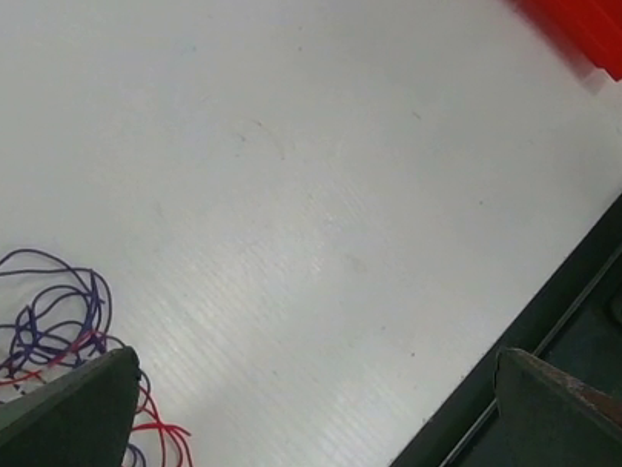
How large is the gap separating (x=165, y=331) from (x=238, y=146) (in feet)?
0.437

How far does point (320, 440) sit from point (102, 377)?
0.928 feet

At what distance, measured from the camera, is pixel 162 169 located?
0.391 m

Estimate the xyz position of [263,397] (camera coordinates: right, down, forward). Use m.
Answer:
(-0.030, 0.104, 0.376)

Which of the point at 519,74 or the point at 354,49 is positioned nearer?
the point at 354,49

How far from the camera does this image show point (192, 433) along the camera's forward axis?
35.5 cm

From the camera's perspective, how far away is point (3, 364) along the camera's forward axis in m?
0.330

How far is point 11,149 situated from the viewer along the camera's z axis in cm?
36.3

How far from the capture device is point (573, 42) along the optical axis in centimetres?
54.0

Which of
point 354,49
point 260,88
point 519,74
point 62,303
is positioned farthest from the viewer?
point 519,74

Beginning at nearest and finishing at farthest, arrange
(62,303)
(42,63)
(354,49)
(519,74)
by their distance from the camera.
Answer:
1. (62,303)
2. (42,63)
3. (354,49)
4. (519,74)

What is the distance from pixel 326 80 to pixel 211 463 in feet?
0.908

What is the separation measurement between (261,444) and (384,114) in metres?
0.255

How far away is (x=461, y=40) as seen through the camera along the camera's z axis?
1.659 ft

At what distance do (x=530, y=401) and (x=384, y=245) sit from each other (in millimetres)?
314

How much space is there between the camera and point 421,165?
1.516 ft

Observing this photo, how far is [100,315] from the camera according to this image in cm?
35.5

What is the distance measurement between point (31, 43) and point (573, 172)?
16.63 inches

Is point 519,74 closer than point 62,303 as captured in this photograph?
No

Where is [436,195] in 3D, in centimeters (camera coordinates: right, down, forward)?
(9.5, -2.8, 46.0)

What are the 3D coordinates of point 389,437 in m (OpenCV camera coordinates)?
(0.053, 0.139, 0.399)

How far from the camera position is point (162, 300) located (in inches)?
14.57

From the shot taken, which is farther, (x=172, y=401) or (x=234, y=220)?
(x=234, y=220)
